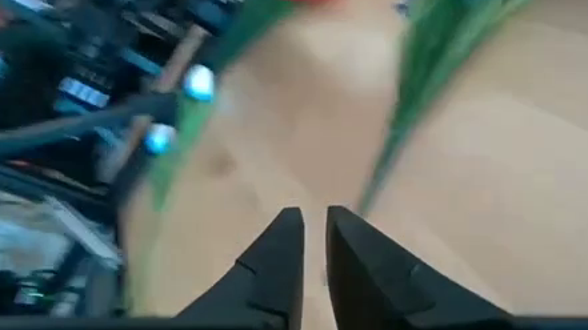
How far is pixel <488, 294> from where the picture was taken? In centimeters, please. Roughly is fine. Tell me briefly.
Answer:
Maybe 23 cm.
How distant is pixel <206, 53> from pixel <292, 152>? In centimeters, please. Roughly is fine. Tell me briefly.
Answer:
Estimated: 32 cm.
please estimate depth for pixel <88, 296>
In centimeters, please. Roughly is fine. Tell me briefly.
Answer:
Maybe 68 cm.
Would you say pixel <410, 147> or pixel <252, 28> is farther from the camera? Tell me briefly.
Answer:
pixel <252, 28>
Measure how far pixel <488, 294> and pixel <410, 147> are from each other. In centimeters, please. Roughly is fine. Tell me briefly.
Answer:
Looks like 11 cm.
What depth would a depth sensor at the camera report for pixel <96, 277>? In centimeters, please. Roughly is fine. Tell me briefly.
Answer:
It's roughly 68 cm from the lens.
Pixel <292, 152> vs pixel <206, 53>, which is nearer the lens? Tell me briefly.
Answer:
The nearer one is pixel <292, 152>.
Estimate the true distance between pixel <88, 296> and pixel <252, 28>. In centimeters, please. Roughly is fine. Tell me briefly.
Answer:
Around 49 cm.
